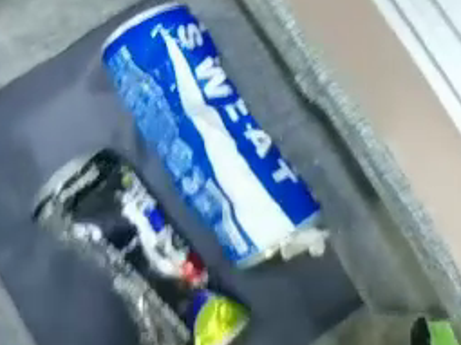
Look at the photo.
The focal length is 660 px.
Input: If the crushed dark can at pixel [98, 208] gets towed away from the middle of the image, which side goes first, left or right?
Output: left
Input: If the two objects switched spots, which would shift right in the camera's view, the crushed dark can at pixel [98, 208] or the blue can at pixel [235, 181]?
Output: the crushed dark can
